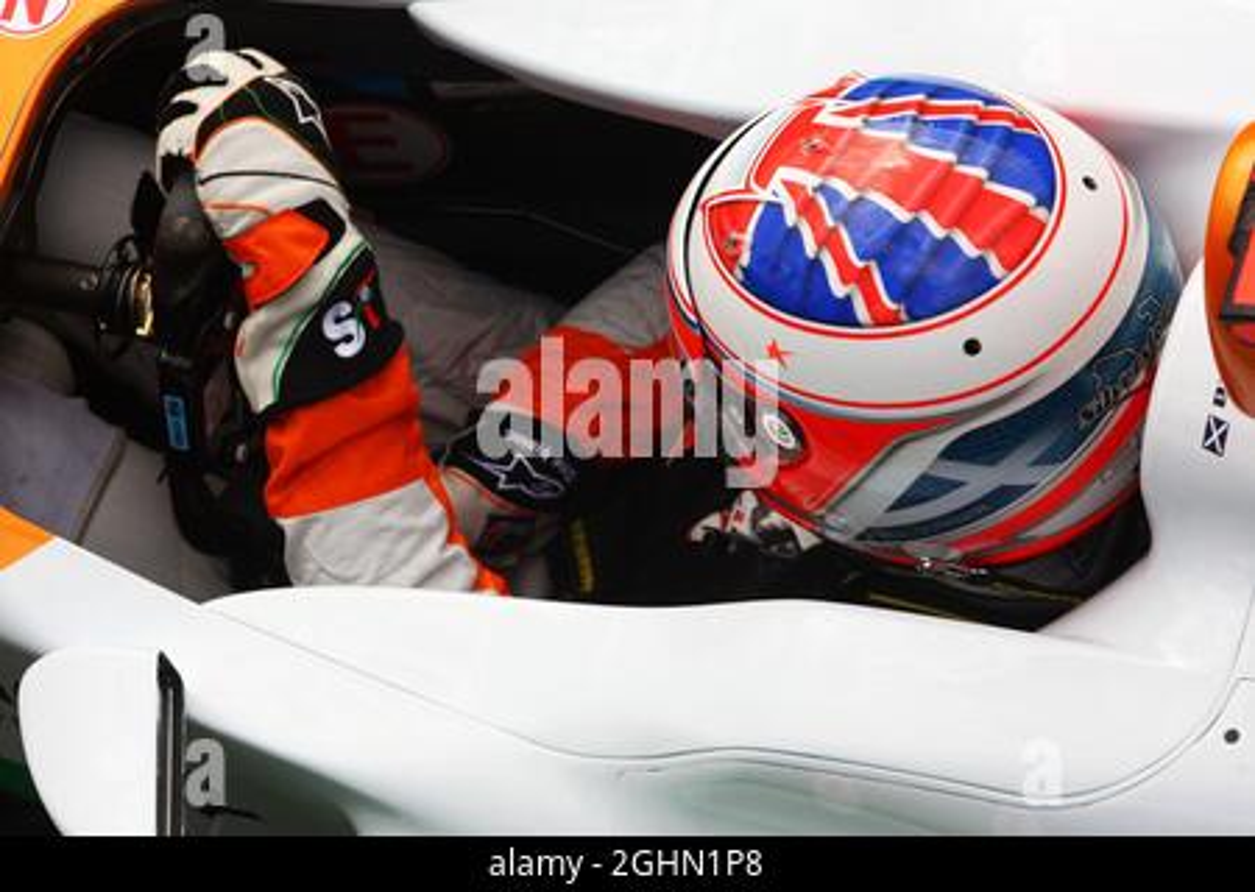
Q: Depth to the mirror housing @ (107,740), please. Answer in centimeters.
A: 157.3 centimeters
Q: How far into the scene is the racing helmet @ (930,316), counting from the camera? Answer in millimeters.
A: 1517 millimeters
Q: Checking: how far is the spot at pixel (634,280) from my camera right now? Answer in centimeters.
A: 185.9 centimeters
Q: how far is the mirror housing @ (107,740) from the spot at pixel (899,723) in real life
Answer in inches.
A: 17.9 inches
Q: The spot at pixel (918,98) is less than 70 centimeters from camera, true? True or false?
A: False
